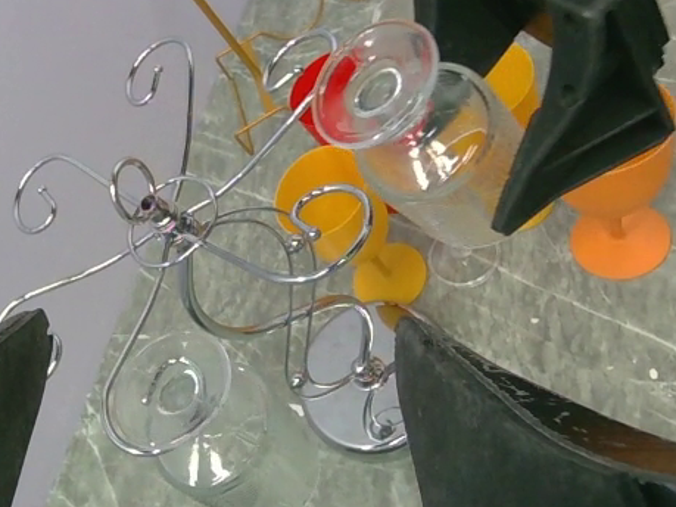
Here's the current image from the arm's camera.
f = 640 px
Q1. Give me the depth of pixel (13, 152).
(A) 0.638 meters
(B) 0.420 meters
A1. A

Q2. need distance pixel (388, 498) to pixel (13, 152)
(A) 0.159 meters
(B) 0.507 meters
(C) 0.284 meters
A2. B

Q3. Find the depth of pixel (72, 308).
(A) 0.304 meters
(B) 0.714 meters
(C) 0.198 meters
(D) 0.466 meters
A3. B

